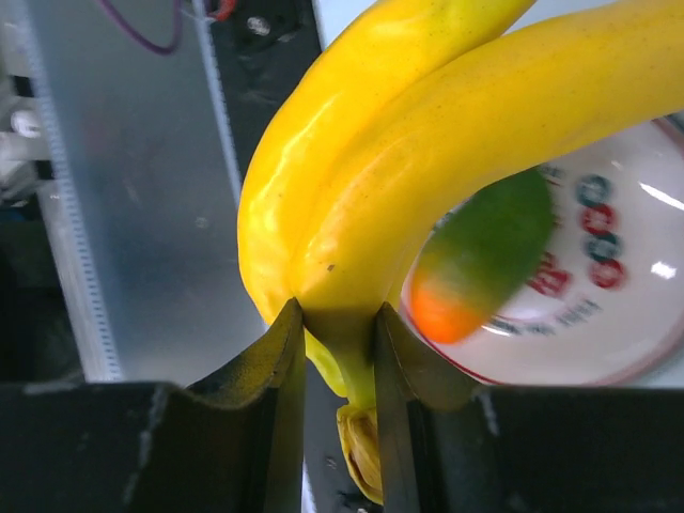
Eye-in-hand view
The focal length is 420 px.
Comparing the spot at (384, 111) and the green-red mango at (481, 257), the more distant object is the green-red mango at (481, 257).
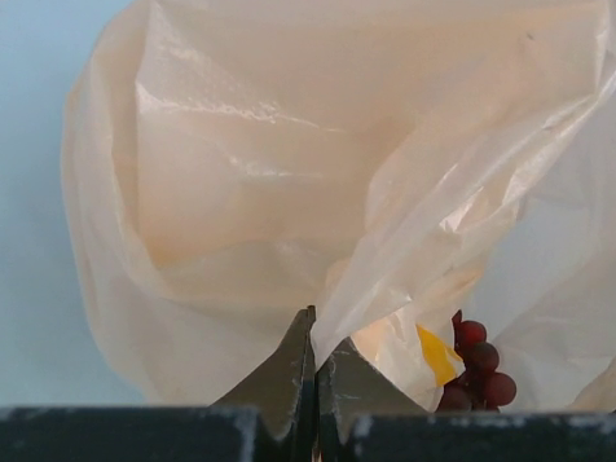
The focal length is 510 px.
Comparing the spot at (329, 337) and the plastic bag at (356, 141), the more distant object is the plastic bag at (356, 141).
